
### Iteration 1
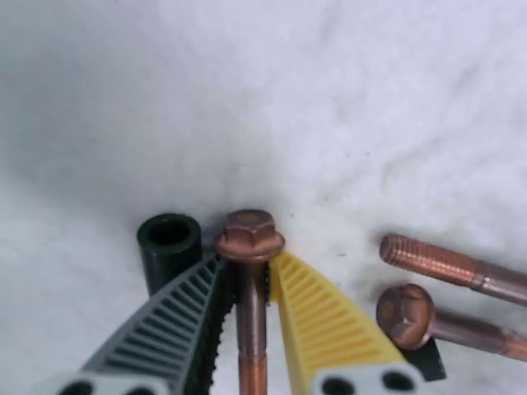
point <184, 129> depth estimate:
0.10 meters

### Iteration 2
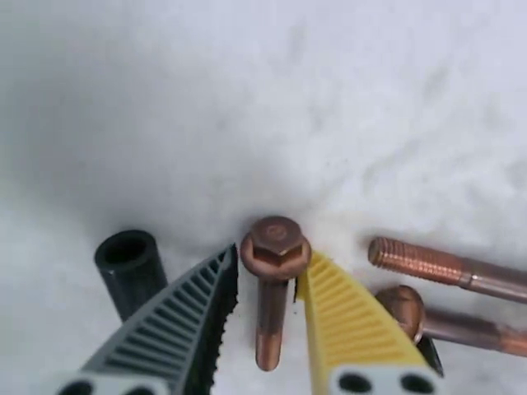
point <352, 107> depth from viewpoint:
0.09 meters
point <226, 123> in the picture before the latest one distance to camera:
0.10 meters
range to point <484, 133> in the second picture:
0.10 meters
